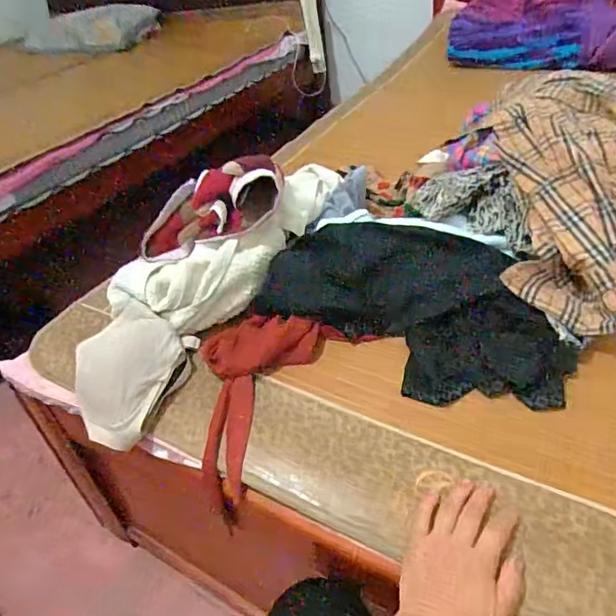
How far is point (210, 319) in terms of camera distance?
726mm

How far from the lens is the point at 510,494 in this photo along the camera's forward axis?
0.537 meters

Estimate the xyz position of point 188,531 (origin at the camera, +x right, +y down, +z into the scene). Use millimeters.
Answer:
(-235, 440, 1013)

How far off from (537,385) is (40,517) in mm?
1024

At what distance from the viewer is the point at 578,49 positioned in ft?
4.992

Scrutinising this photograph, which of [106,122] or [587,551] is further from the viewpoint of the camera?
[106,122]

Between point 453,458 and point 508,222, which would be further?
point 508,222

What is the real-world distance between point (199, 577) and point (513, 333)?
73.7 cm

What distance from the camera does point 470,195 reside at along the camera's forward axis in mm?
789

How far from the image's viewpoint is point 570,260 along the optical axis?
64.4 cm

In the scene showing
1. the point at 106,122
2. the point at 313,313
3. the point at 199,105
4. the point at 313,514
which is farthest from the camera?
the point at 199,105

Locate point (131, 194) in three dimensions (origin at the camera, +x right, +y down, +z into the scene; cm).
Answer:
(-61.7, -39.6, 176.1)

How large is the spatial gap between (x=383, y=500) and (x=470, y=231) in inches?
16.73

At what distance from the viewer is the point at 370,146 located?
126.2cm

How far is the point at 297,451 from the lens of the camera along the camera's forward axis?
1.974 ft

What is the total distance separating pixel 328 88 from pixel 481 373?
7.368ft

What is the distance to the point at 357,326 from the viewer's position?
70.4cm

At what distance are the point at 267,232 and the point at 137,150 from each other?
3.819 ft

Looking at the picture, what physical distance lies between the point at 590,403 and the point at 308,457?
0.332 metres

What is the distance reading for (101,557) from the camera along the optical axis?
3.297 ft

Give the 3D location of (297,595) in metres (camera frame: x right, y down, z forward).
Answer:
(-0.011, 0.306, 0.552)

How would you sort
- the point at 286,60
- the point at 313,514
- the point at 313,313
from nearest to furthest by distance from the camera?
the point at 313,514 < the point at 313,313 < the point at 286,60

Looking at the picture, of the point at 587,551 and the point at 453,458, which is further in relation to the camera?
the point at 453,458
